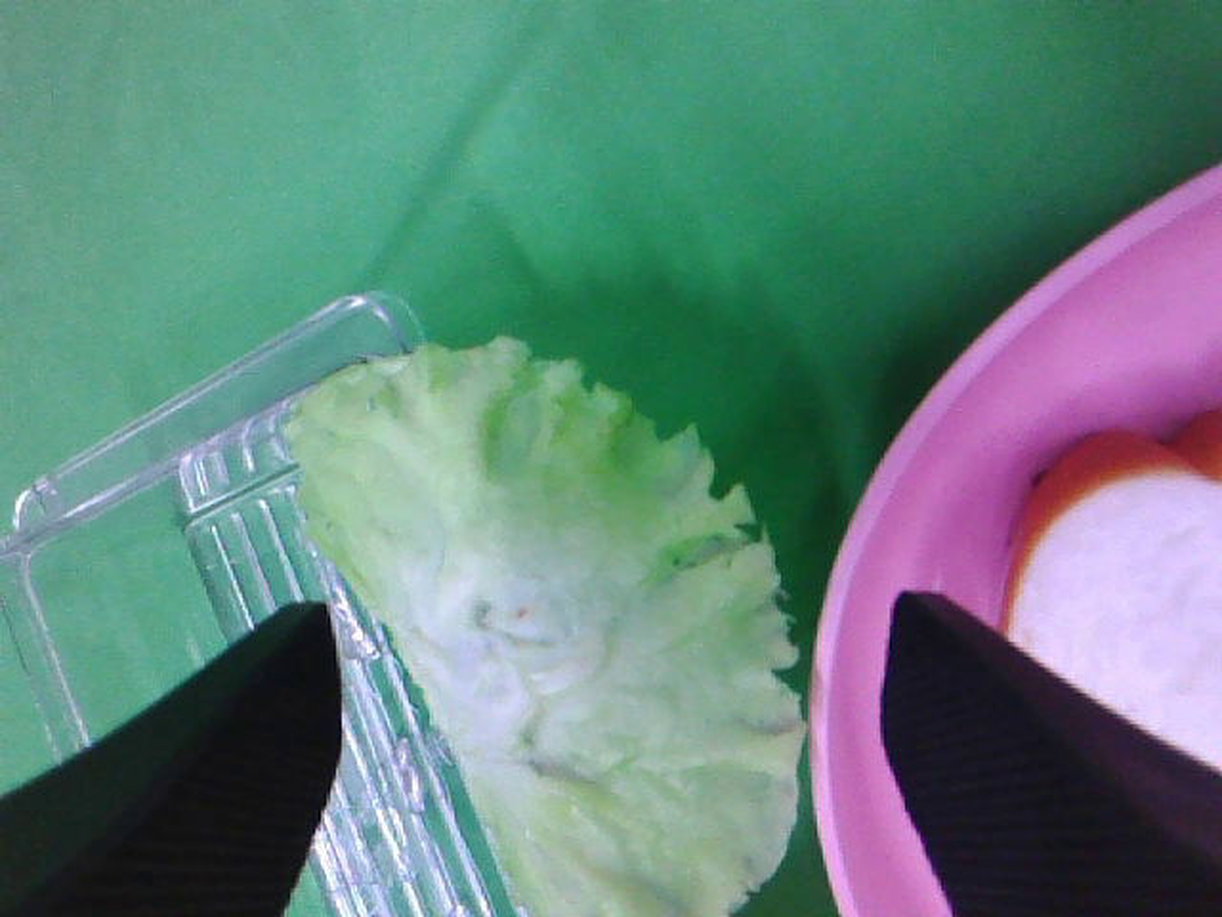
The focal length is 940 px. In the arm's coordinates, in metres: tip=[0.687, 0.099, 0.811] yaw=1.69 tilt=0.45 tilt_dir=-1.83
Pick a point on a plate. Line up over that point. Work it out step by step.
Plate: pixel (1114, 344)
Where the gripper would land: (690, 576)
Gap right in the image ~ 0.058 m
Gap up in the image ~ 0.038 m
Image right, in the arm's axes = (cos(yaw), sin(yaw)) = (cos(1.69), sin(1.69)) = (-0.119, 0.993)
Image up, in the arm's axes = (-sin(yaw), cos(yaw)) = (-0.993, -0.119)
Move = gap right * image right + gap up * image up = 0.058 * (-0.119, 0.993) + 0.038 * (-0.993, -0.119) = (-0.045, 0.053) m
New position = tip + move = (0.687, 0.099) + (-0.045, 0.053) = (0.642, 0.152) m
Length of the move = sqrt((-0.045)**2 + 0.053**2) = 0.070 m
Lined up to begin with (within 0.02 m)? 0.070 >= 0.02, so no
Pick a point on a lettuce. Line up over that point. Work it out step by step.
Lettuce: pixel (587, 625)
Where the gripper would land: (690, 576)
Gap right in the image ~ -0.016 m
Gap up in the image ~ -0.010 m
Image right, in the arm's axes = (cos(yaw), sin(yaw)) = (cos(1.69), sin(1.69)) = (-0.119, 0.993)
Image up, in the arm's axes = (-sin(yaw), cos(yaw)) = (-0.993, -0.119)
Move = gap right * image right + gap up * image up = -0.016 * (-0.119, 0.993) + (-0.010) * (-0.993, -0.119) = (0.012, -0.015) m
New position = tip + move = (0.687, 0.099) + (0.012, -0.015) = (0.699, 0.084) m
Length of the move = sqrt(0.012**2 + (-0.015)**2) = 0.019 m
Lined up to begin with (within 0.02 m)? 0.019 < 0.02, so yes
